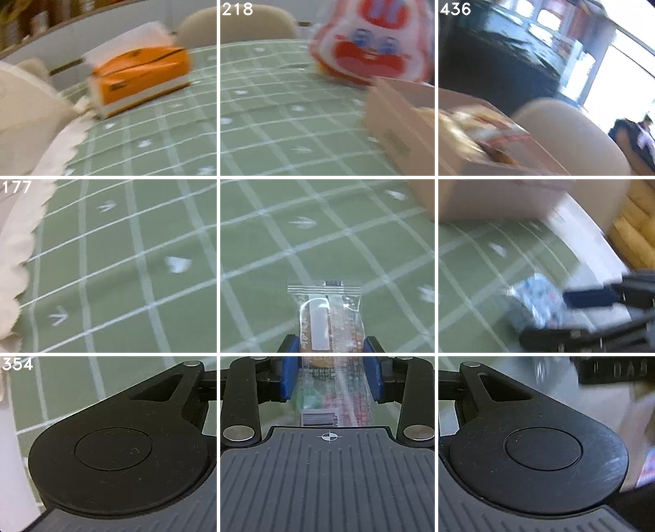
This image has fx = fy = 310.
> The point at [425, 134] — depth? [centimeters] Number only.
25.5
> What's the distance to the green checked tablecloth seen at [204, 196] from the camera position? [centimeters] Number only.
23.9
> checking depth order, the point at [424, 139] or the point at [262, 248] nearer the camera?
point at [262, 248]
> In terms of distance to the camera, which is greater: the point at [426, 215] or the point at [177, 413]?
point at [426, 215]
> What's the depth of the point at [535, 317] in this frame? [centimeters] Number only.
17.4
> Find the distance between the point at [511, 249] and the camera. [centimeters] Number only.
26.1
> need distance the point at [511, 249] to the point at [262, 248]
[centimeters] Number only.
23.1
